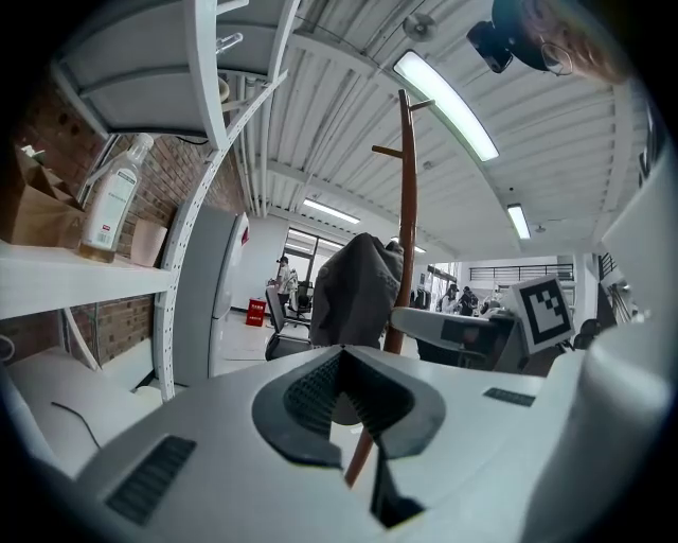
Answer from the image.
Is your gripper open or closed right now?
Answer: My gripper is open, with a gap between its dark fingers.
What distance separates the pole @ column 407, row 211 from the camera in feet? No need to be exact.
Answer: 1 foot, roughly.
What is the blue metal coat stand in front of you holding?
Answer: The coat stand is actually brown and looks wooden, and it holds a dark grey garment.
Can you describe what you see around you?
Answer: I'm in a bright indoor workspace with a white ceiling, long lights and a brick wall on the left. A brown wooden coat stand with a dark grey garment hanging on it is in front of me, and a shelf on the left holds a clear bottle. There are people further back, and part of a person's face with glasses shows at the top right.
